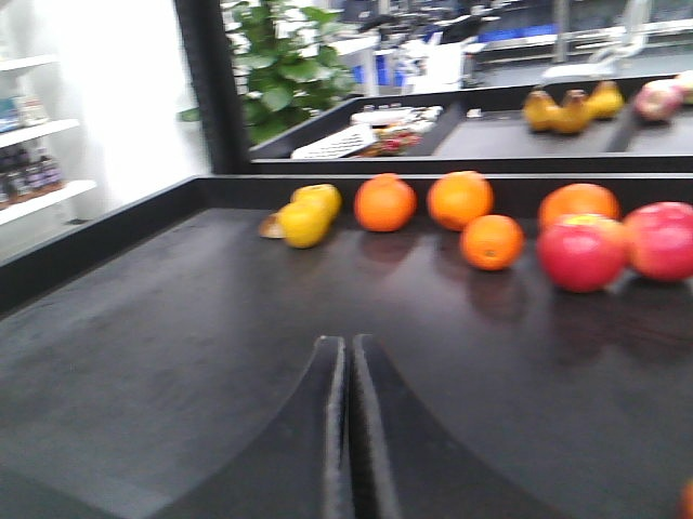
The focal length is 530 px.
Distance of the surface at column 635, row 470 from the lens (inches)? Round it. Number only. 16
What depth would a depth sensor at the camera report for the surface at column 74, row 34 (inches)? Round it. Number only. 101
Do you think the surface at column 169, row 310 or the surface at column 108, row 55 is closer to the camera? surface at column 169, row 310
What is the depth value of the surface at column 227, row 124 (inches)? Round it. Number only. 45
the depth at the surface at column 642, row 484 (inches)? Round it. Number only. 16
